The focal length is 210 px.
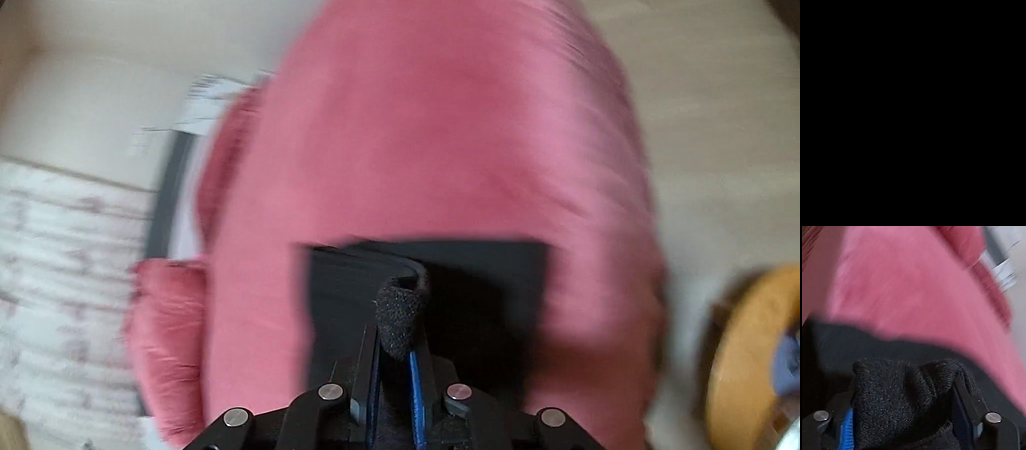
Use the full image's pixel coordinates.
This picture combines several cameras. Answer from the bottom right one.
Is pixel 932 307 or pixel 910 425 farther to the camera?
pixel 932 307

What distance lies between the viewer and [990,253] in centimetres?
212.8

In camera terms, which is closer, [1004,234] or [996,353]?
[996,353]

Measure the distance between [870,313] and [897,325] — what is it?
0.05 metres

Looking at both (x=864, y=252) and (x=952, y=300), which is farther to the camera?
(x=952, y=300)

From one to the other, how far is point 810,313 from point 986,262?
2340mm

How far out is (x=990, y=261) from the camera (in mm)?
2214

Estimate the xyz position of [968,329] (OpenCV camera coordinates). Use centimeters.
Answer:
(16.2, -2.3, 60.3)

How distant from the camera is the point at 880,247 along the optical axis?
16.11 inches

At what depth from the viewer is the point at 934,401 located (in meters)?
0.10

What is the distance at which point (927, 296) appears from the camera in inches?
18.49

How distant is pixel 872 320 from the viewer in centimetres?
28.5

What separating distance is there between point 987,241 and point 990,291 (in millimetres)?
797

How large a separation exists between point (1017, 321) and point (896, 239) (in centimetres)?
226.2

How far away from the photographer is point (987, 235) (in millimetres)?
1946

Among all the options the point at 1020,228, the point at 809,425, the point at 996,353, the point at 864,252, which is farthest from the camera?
the point at 1020,228

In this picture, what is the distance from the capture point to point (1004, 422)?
0.230 ft

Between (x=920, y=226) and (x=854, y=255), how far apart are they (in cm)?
64.3

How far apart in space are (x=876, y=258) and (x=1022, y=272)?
280.5 cm

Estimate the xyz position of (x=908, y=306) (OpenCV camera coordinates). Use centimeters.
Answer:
(-1.0, -5.6, 37.4)

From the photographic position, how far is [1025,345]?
2.14m

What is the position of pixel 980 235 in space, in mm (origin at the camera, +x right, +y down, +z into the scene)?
(461, -685, 1230)

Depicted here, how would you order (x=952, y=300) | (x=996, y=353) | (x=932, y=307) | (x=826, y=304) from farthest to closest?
1. (x=996, y=353)
2. (x=952, y=300)
3. (x=932, y=307)
4. (x=826, y=304)
